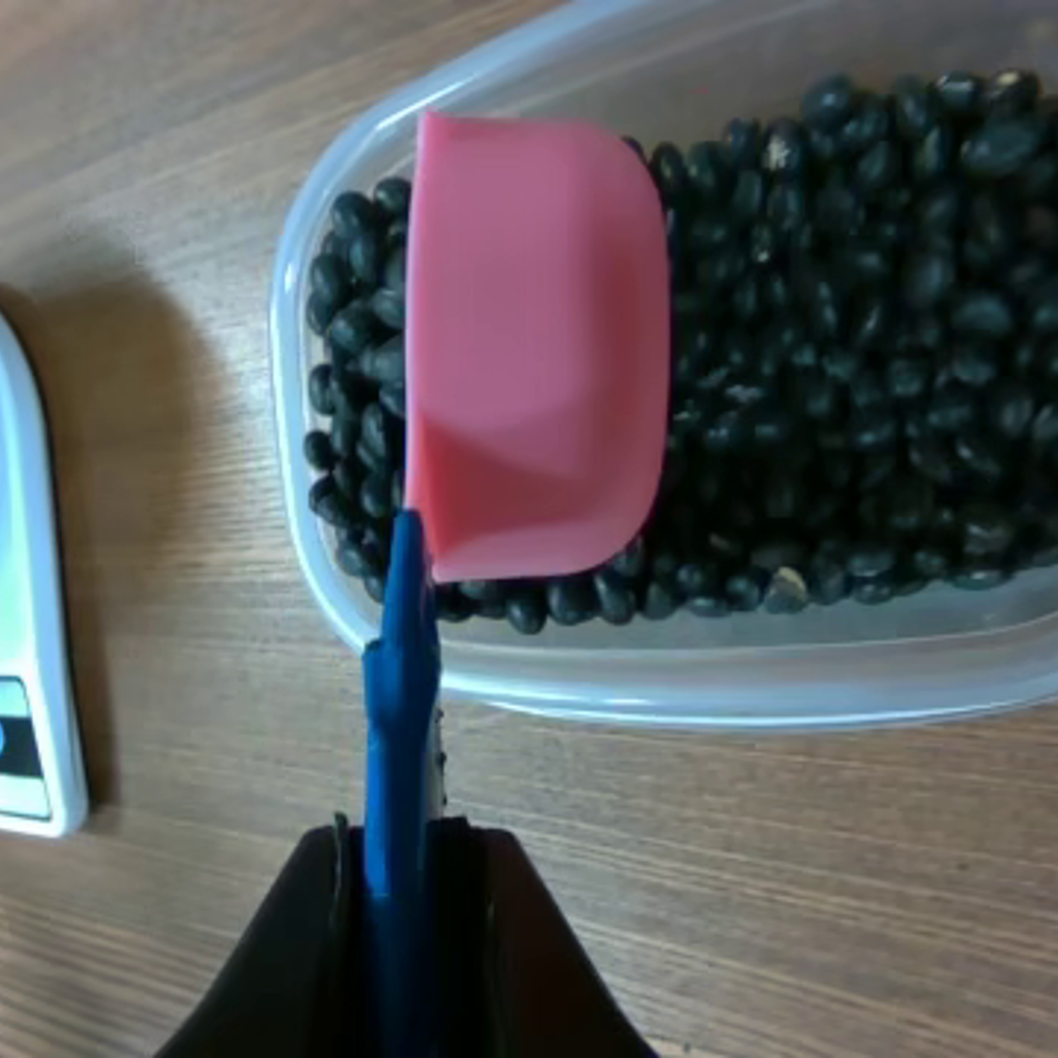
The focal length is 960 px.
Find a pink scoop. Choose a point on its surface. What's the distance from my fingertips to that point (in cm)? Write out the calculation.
Where the fingertips would meet: at (414, 877), depth: about 9.5 cm
Pink scoop: at (539, 236), depth: about 13.0 cm
Ahead = object depth - fingertip depth = 13.0 - 9.5 = 3.5 cm
Right of the fingertips: about 1.7 cm
Down from the fingertips: about -7.5 cm
Distance = sqrt(ahead^2 + right^2 + down^2) = sqrt(3.5^2 + 1.7^2 + (-7.5)^2) = 8.4 cm
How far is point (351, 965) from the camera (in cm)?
7.7
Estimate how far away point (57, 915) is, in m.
0.375
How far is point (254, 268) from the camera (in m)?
0.300
